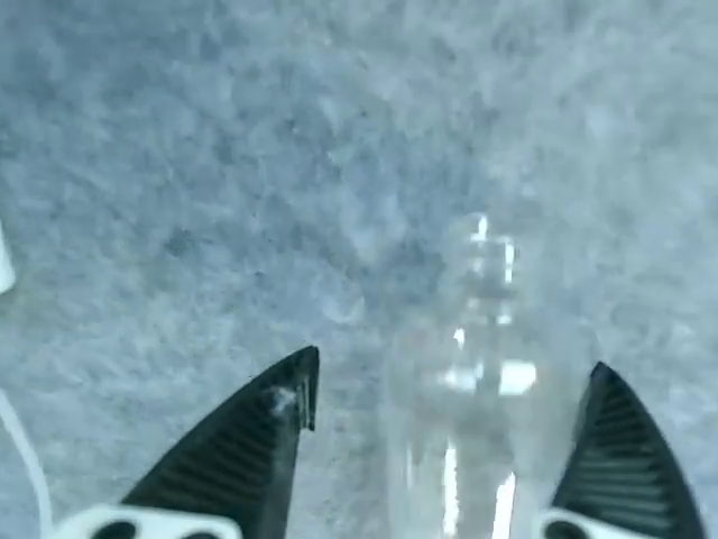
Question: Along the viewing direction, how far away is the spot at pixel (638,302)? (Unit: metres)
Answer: about 0.118 metres

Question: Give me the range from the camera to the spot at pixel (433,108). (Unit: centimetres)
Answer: about 10.3 centimetres

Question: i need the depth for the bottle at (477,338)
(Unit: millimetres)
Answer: about 125 millimetres

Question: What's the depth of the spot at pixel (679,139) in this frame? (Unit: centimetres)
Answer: about 10.4 centimetres

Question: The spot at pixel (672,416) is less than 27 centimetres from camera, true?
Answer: yes

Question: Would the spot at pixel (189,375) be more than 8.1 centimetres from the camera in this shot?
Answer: yes

